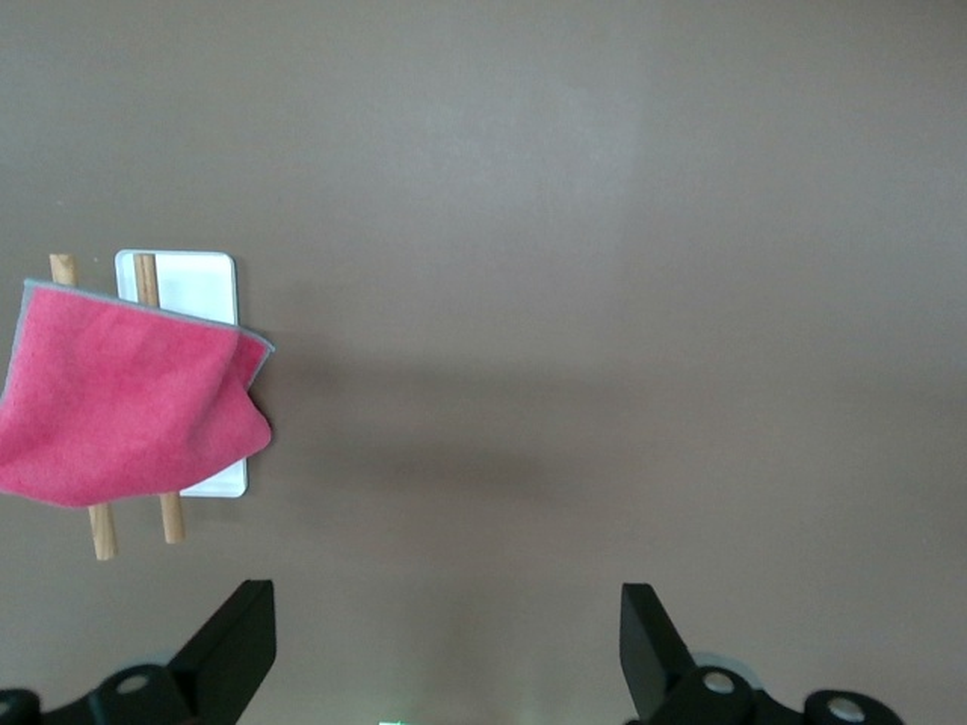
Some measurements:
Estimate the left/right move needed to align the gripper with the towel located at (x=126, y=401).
It comes to 26.7 centimeters to the left.
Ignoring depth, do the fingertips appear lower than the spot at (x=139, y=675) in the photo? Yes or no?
No.
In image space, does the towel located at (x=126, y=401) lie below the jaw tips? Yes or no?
No.
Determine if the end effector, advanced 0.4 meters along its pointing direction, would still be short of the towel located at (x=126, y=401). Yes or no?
No.
